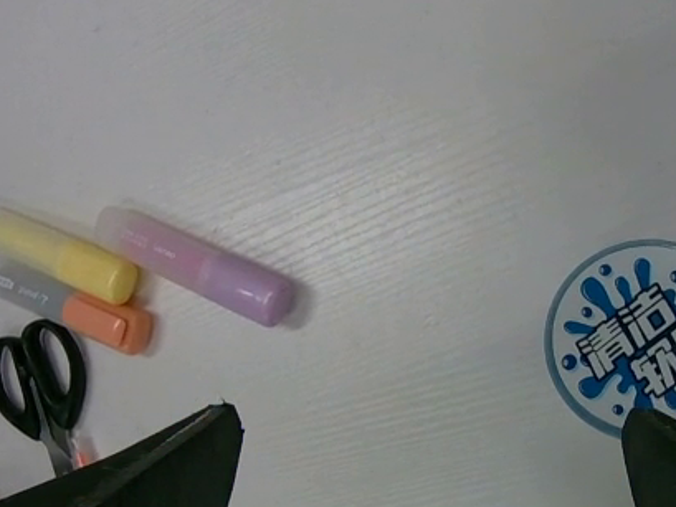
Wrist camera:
From the camera's view, would pushing the blue printed lid @ 648,321 on its right side make it slide toward the orange highlighter @ 123,329?
Options: no | yes
-> yes
If two balls were rolled at equal speed straight from the camera, one to the blue printed lid @ 648,321 and one to the orange highlighter @ 123,329, which object would be hit later, the orange highlighter @ 123,329 or the blue printed lid @ 648,321?
Options: the blue printed lid | the orange highlighter
-> the orange highlighter
In the camera image, which way should you not move to go from the pink highlighter @ 258,293 toward the yellow highlighter @ 60,255, left or right?
Options: left | right
-> right
Taking x to grow rightward, would the offset dx = x_centre - x_object for the orange highlighter @ 123,329 be positive or negative?
Options: negative | positive
-> positive
Sorting detections by x ascending, would the yellow highlighter @ 60,255 come before or after an object sitting exactly at the image centre?
Options: after | before
-> before
